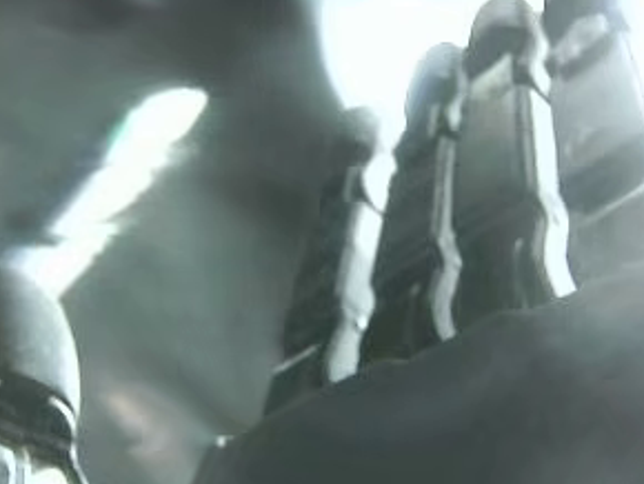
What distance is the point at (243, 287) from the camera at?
It's about 93.2 centimetres away.
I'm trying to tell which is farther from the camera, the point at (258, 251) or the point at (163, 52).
The point at (258, 251) sits farther back.
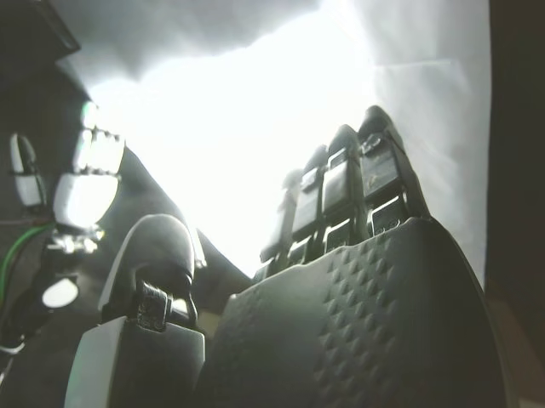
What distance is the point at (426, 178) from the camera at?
It's about 33.3 centimetres away.
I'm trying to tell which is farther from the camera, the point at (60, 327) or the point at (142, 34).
The point at (60, 327) sits farther back.
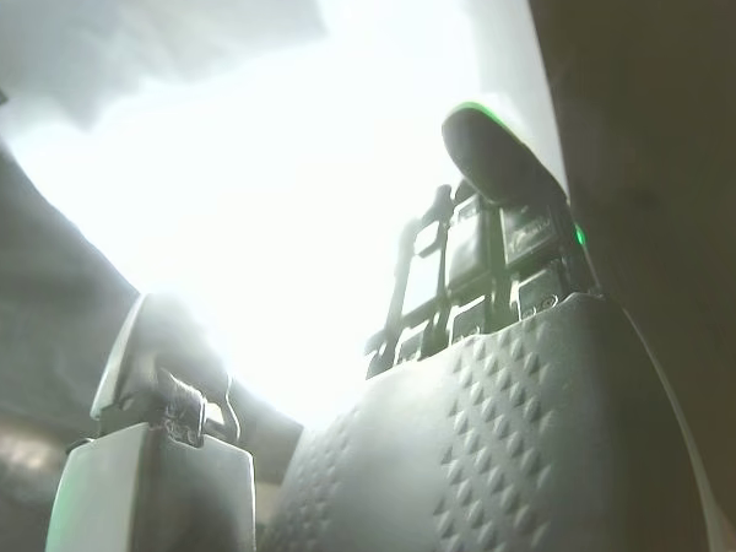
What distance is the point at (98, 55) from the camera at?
It's about 42.8 centimetres away.
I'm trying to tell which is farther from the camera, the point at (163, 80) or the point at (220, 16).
The point at (163, 80) sits farther back.
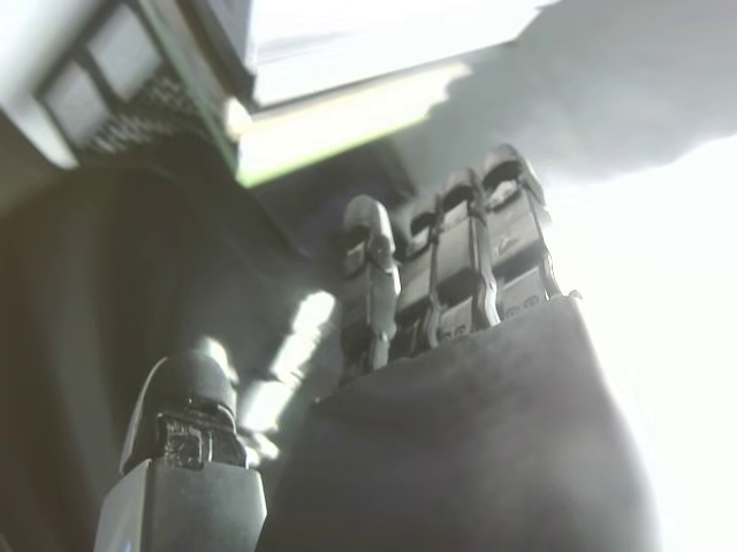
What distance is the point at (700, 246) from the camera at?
It's about 27.1 centimetres away.
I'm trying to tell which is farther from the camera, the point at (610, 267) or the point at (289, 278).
The point at (289, 278) sits farther back.
